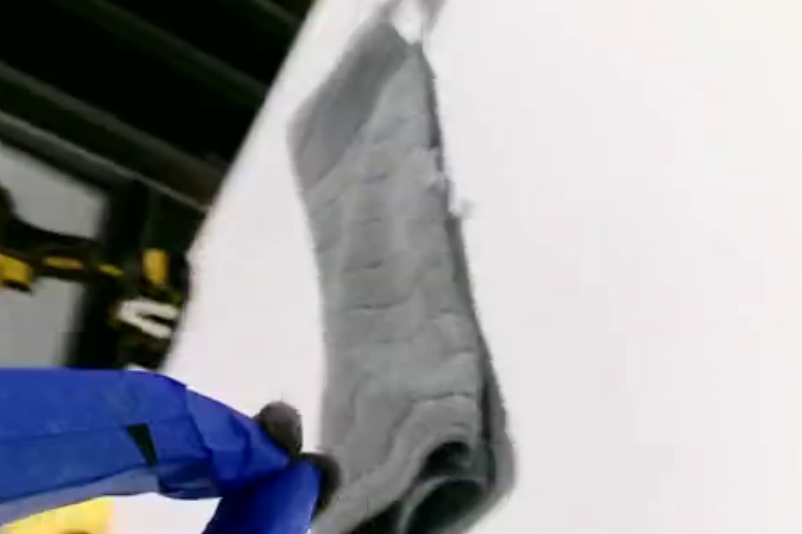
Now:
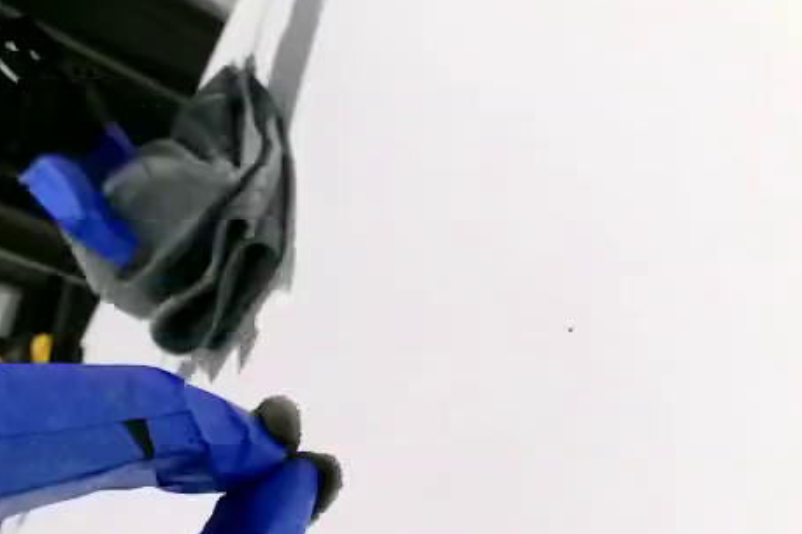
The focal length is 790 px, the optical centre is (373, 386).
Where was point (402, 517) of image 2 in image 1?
[636, 493]
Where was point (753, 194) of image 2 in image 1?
out of view
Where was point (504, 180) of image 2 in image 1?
[769, 168]
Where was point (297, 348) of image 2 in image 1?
[489, 307]
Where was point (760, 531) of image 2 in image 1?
out of view
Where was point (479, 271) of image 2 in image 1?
[736, 259]
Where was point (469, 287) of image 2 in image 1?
[722, 274]
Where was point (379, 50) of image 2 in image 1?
[593, 4]
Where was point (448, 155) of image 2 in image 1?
[691, 131]
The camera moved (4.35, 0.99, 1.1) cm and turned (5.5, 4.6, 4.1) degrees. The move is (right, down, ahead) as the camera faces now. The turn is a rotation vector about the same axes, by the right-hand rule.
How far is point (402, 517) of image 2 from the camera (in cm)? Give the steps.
Same point in image 1: (636, 493)
Lens distortion: small
With the camera's turn undone = (636, 493) rotated by (-5.5, -4.6, -4.1) degrees = (580, 551)
Parallax in x = 580 − 402 = 178 px
Pixels from centre = 580 − 373 = 207 px
Depth = (focal length × move right − pixels from centre × move ahead) ÷ parallax = (790 × 4.35 − 207 × 1.1) ÷ 178 = (3436.5 − 227.7) ÷ 178 = 3208.8 ÷ 178 = 18.0 cm
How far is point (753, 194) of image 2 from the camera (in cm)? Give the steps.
Same point in image 1: out of view, so can't triangulate
Depth ≈ 12.4 cm
